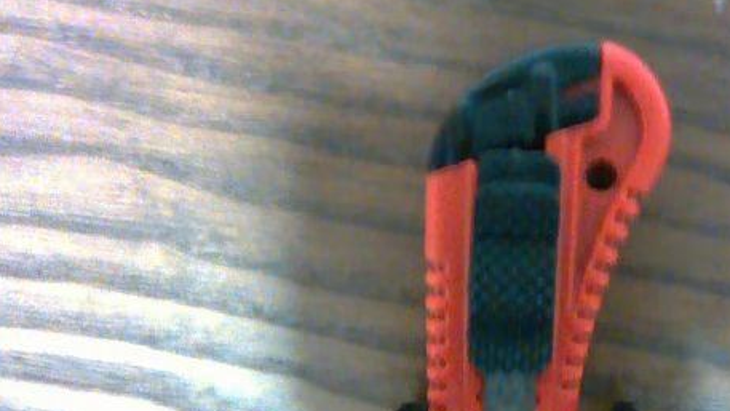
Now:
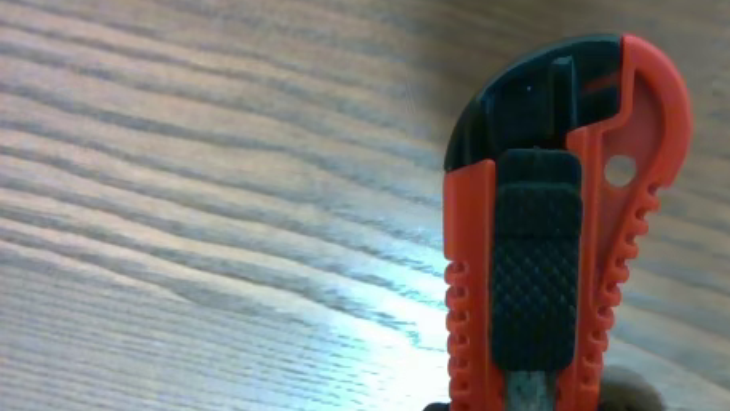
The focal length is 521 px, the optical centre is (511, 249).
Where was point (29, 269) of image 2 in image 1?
out of view
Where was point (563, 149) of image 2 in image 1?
moved
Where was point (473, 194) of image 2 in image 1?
moved
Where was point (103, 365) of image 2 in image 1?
out of view
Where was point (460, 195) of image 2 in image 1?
moved
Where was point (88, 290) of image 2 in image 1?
out of view
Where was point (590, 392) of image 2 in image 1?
on the gripper
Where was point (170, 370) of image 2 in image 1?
out of view
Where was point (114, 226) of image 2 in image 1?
out of view
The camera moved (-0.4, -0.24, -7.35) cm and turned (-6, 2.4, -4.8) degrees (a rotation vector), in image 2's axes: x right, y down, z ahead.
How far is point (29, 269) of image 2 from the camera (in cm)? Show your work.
Match in image 1: out of view, so can't triangulate
Estimated depth ≈ 16.9 cm
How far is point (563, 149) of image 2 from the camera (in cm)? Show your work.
Match in image 1: it moved, so can't triangulate
Estimated depth ≈ 7.7 cm
